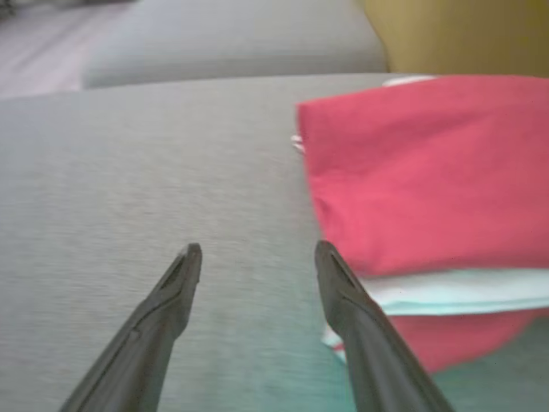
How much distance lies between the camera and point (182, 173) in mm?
205

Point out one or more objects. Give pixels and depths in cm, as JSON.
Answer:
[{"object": "garment", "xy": [460, 172], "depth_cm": 14.7}]

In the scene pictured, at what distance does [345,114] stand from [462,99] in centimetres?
6.2

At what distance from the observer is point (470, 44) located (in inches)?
16.22

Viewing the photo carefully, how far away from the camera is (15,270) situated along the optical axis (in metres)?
0.15

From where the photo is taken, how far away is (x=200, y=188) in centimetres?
19.5

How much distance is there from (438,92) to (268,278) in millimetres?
144

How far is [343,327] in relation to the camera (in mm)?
79

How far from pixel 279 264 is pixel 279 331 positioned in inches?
1.46

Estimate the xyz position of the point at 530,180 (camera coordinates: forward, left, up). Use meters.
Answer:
(0.134, -0.117, 0.012)

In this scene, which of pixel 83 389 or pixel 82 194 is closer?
pixel 83 389

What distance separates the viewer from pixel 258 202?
18.7 centimetres

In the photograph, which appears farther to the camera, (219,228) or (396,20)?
(396,20)

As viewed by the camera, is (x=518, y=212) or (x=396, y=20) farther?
(x=396, y=20)

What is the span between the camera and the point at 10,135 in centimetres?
24.6

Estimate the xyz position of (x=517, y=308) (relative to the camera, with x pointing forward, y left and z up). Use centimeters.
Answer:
(11.0, -9.4, -4.0)

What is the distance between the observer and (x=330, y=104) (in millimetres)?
180

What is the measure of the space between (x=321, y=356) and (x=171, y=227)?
112 millimetres
